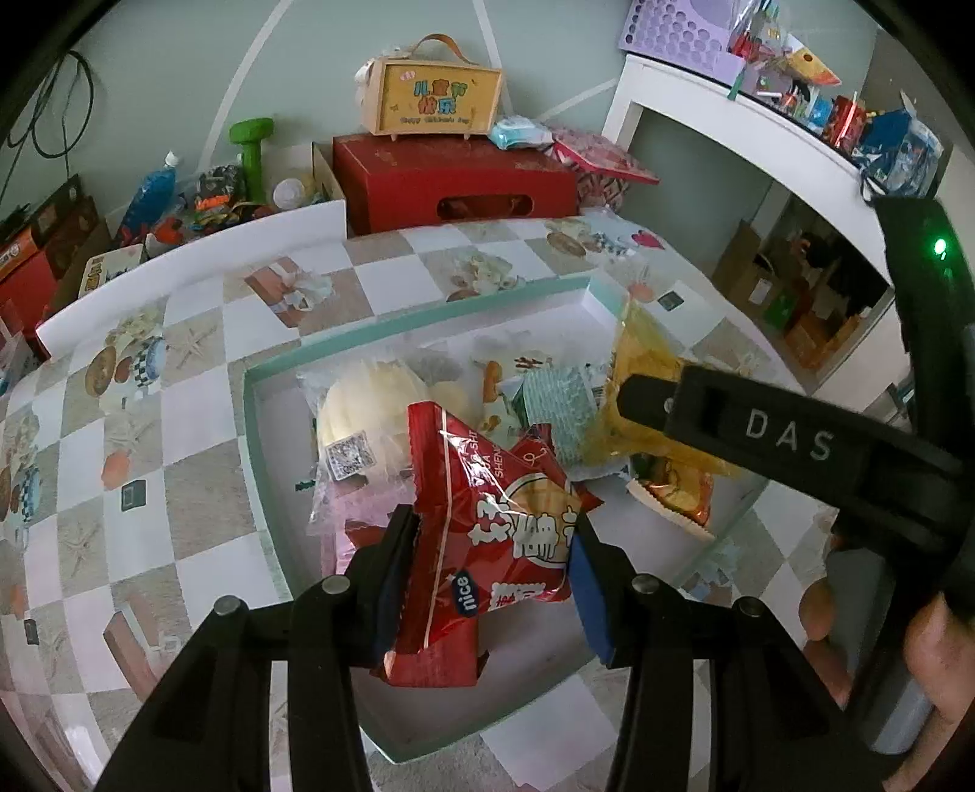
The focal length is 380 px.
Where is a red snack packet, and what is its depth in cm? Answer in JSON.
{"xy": [495, 512], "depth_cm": 10.0}
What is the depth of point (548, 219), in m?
0.42
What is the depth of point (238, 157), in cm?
37.1
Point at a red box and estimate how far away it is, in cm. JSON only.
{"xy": [418, 180], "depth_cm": 38.7}
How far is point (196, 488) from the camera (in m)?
0.18
